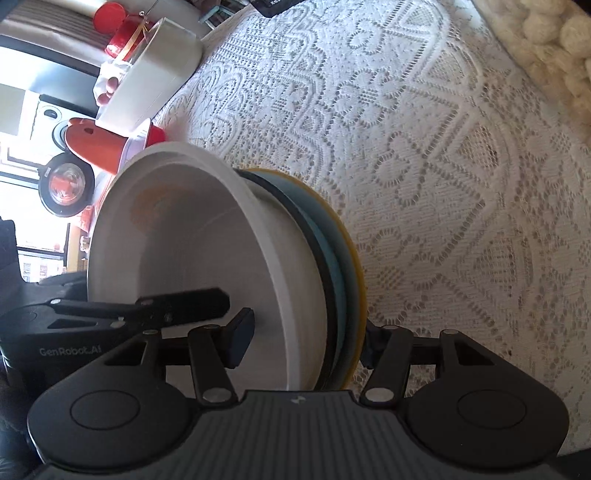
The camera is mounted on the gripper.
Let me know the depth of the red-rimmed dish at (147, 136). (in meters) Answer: 0.340 m
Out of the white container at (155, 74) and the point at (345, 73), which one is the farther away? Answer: the white container at (155, 74)
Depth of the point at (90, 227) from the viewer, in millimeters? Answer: 2181 mm
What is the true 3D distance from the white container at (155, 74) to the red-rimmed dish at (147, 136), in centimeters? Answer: 11.3 cm
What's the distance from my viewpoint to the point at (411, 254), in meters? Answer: 0.162 m
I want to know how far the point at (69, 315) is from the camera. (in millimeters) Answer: 97 mm
